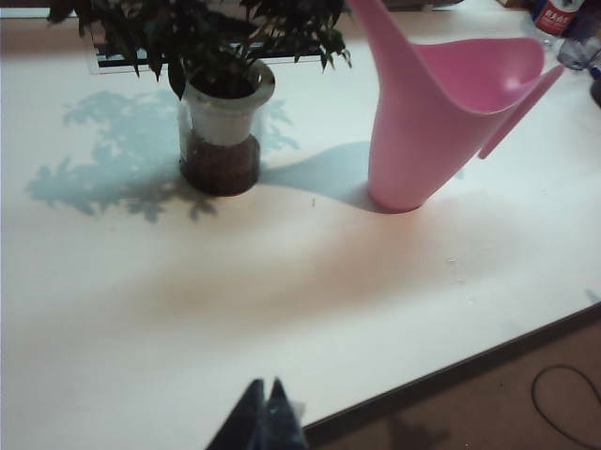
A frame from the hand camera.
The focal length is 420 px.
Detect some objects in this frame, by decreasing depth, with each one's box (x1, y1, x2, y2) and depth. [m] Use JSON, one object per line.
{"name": "pink watering can", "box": [347, 0, 563, 212], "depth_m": 0.411}
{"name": "potted green plant", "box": [48, 0, 350, 195], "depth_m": 0.337}

